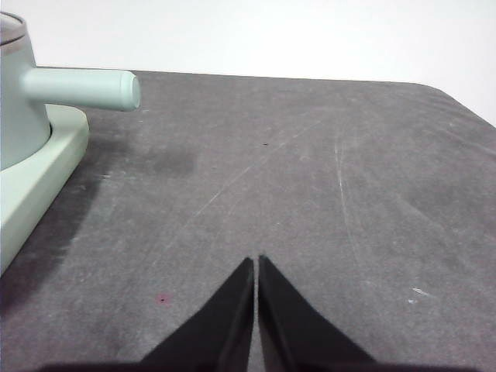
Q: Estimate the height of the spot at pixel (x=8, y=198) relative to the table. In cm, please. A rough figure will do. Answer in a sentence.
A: Its height is 5 centimeters.
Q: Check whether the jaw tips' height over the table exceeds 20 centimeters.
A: no
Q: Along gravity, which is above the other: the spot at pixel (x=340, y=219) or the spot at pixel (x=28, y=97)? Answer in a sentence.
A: The spot at pixel (x=28, y=97) is higher.
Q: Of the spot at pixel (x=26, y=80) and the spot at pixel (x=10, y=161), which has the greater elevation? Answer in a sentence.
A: The spot at pixel (x=26, y=80) is higher.
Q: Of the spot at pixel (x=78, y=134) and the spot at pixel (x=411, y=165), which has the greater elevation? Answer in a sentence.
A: The spot at pixel (x=78, y=134) is higher.
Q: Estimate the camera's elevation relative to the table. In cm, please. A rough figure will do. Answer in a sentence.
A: The camera is at 21 centimeters.
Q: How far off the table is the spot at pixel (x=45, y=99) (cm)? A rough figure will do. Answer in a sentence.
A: It's 10 centimeters up.
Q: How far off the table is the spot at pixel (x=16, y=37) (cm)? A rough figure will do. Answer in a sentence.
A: It's 14 centimeters up.
